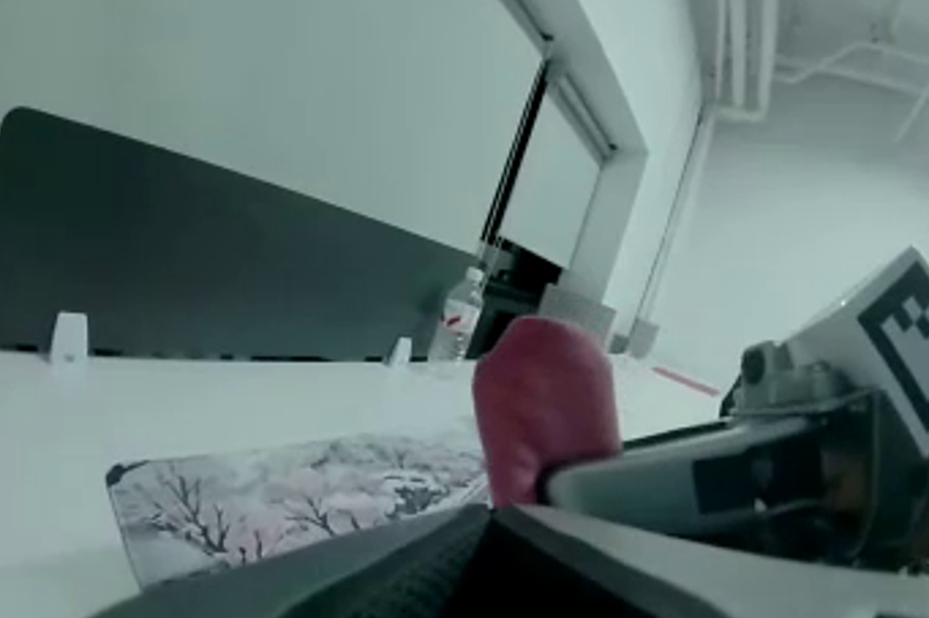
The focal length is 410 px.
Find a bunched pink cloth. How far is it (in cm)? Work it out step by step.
Pixel: (551, 407)
Opposite edges: (478, 418), (613, 397)
Apparent size = √((613 - 478)² + (418 - 397)²) = 137 px
True size ≈ 5.6 cm
Distance from the camera = focal length × true size / apparent size = 410 × 5.6 / 137 = 16.8 cm
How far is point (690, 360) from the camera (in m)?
2.801
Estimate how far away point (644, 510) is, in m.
0.132
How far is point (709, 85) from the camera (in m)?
2.612
